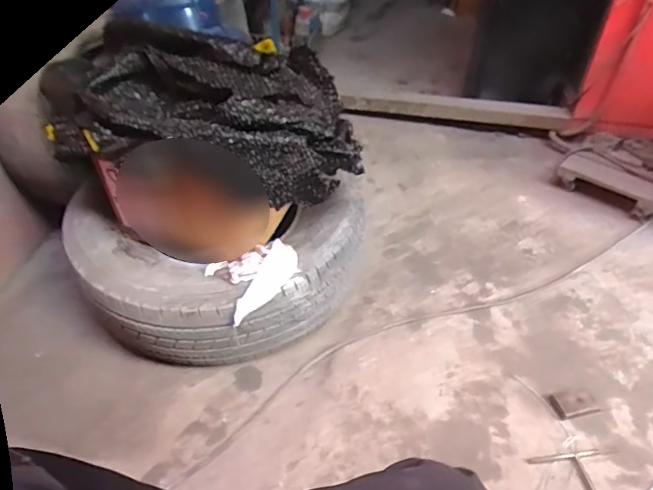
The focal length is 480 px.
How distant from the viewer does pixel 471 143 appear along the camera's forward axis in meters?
1.735

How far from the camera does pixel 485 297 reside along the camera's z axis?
1.209 m

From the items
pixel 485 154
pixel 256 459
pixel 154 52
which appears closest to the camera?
pixel 256 459

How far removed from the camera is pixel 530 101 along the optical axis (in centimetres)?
178.3

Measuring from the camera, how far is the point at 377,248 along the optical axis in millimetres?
1346

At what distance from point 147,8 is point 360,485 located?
129.3 cm

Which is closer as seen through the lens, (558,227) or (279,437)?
(279,437)

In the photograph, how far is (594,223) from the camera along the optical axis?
1.393m

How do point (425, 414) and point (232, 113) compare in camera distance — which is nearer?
point (232, 113)

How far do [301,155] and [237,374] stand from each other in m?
0.531

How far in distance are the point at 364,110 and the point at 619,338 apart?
1.089m

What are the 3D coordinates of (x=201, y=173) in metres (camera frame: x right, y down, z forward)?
(-0.245, -0.141, 0.947)

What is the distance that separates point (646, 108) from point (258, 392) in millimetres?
1519

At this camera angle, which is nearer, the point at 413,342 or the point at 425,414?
the point at 425,414

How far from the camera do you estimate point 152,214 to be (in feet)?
3.532

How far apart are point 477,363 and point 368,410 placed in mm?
272

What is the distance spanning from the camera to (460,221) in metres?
1.412

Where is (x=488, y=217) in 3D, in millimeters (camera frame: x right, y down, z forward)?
(481, -80, 1429)

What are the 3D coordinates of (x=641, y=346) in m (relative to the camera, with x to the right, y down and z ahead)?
(0.715, 0.230, 1.095)

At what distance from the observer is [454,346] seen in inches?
43.54

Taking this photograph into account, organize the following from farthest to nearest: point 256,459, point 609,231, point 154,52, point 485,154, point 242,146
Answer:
point 485,154, point 609,231, point 154,52, point 256,459, point 242,146

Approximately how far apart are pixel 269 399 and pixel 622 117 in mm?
1468

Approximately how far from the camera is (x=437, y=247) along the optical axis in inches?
52.22
